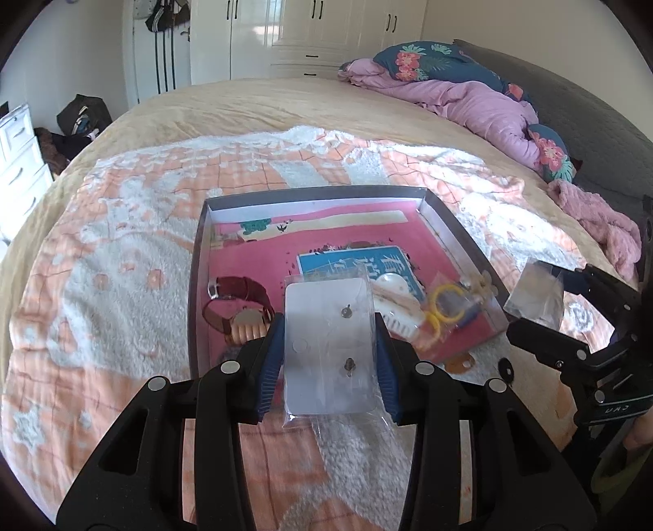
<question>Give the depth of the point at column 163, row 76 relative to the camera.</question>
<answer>Approximately 188.5 centimeters.</answer>
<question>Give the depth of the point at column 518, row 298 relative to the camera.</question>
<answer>Approximately 11.9 centimeters.</answer>
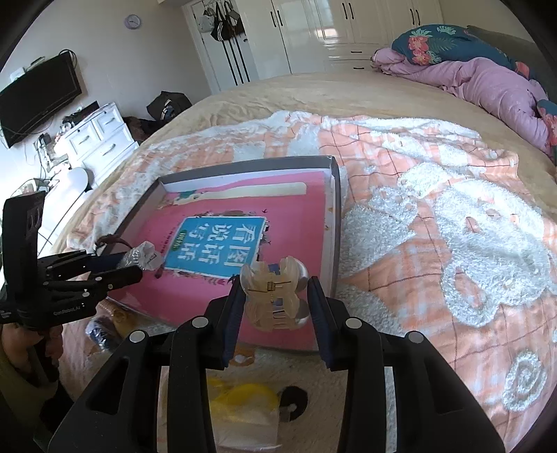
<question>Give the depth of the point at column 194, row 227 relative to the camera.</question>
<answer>Approximately 26.6 centimeters.</answer>
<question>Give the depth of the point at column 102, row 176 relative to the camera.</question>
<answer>Approximately 110.1 centimeters.</answer>
